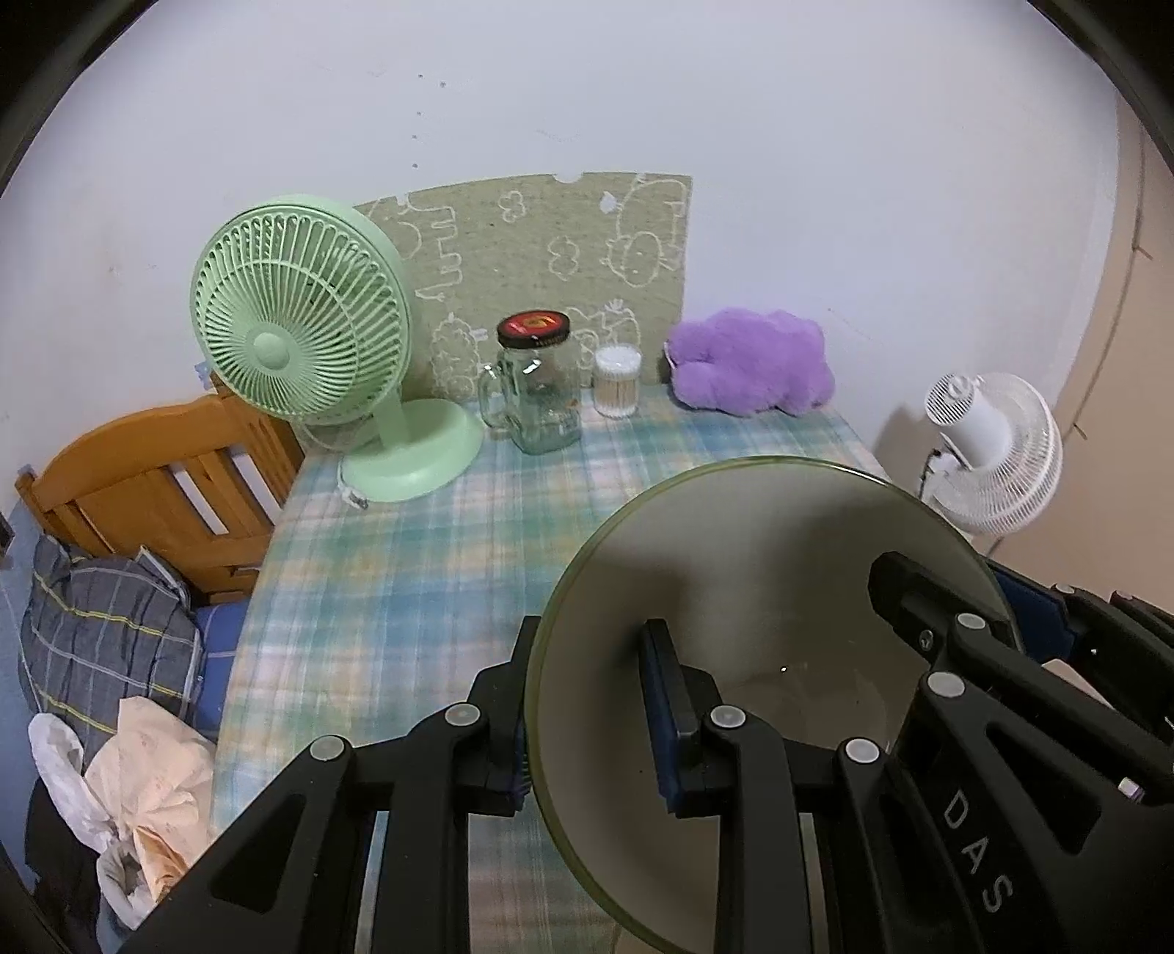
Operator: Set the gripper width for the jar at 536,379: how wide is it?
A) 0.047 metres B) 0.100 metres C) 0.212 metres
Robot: B
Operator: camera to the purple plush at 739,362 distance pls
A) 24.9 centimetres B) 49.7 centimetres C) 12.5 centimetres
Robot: B
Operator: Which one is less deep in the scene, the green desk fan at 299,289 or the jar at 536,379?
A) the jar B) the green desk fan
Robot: B
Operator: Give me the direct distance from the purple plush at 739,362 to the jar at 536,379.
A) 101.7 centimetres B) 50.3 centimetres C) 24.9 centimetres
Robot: C
